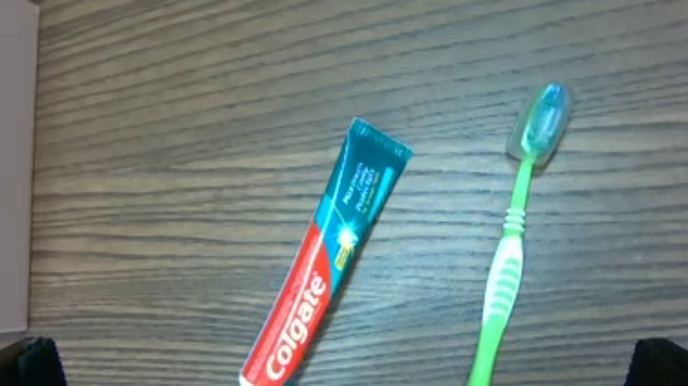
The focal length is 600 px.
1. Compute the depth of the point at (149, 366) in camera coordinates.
about 28.9 centimeters
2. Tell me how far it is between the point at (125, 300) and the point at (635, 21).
about 27.7 centimeters
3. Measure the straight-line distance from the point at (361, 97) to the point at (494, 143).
about 6.7 centimeters
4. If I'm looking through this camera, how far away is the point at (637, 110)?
about 26.0 centimeters
